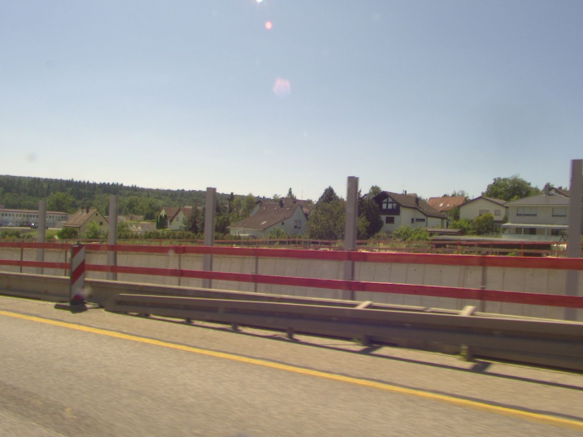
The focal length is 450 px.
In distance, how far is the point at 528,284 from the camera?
91.8 feet

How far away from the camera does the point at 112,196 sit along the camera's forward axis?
56.5ft

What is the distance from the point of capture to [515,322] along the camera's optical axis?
2792cm

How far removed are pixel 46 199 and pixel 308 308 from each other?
22.2 m

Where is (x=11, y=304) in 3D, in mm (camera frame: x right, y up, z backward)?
(-5490, -1629, -9101)

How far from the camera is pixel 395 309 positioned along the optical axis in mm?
32604

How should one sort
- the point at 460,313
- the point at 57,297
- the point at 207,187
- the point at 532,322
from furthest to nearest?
the point at 460,313 > the point at 532,322 > the point at 207,187 > the point at 57,297

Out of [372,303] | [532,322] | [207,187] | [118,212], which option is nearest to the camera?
[207,187]

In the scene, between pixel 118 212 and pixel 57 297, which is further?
pixel 118 212

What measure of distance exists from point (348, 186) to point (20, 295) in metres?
7.99

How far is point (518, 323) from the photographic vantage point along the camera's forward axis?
27811mm

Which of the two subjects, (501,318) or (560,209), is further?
(560,209)

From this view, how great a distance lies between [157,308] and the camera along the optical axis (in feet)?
25.4

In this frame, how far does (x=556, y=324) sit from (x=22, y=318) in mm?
28280

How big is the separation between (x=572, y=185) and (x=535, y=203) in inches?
2612

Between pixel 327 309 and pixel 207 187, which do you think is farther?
pixel 327 309

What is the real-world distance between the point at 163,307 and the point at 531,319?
1046 inches

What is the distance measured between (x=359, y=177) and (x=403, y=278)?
74.7 ft

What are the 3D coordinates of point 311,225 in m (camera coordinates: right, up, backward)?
(3.17, -1.01, -70.61)

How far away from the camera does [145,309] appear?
7893mm

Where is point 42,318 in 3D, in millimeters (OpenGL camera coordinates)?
(-4166, -1609, -7725)

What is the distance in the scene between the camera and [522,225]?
65287 mm

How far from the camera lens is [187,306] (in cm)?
739
